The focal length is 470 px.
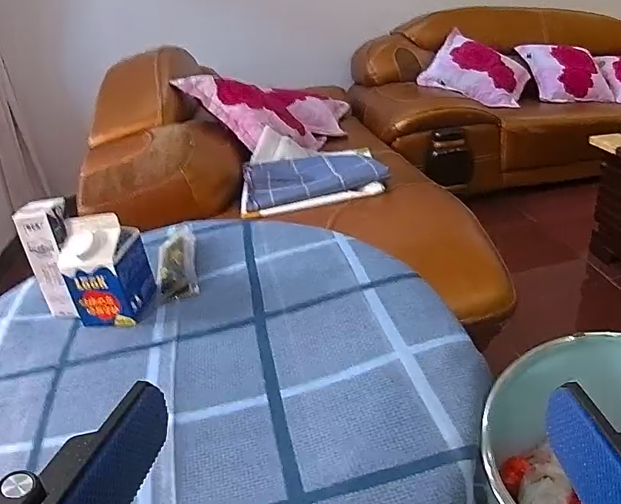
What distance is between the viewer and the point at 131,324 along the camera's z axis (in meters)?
0.461

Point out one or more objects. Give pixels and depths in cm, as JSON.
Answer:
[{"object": "dark wrapper", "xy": [177, 260], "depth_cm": 52.6}, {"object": "blue carton", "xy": [108, 276], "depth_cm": 44.0}, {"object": "white carton", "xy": [40, 242], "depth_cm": 44.6}, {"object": "round table", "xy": [239, 442], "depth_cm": 31.1}]

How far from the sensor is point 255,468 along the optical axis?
0.945 ft

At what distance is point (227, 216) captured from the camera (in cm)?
125.0

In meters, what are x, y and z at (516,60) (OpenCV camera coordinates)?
(1.090, -1.042, 2.242)

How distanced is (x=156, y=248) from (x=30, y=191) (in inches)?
86.02

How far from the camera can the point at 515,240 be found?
1.678m

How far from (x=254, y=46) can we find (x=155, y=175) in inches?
60.78

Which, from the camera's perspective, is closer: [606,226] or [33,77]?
[606,226]

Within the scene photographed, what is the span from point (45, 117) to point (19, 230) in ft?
7.816

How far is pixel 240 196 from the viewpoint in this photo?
135.9cm

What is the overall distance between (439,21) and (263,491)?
2.541 meters

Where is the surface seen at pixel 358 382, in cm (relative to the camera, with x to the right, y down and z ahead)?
(3.5, 9.6, 34.1)

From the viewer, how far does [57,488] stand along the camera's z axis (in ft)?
0.222

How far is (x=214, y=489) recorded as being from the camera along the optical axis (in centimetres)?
27.6

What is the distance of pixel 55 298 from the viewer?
48.0cm

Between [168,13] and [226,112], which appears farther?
[168,13]

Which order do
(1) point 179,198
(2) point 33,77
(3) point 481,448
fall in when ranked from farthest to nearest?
(2) point 33,77, (1) point 179,198, (3) point 481,448
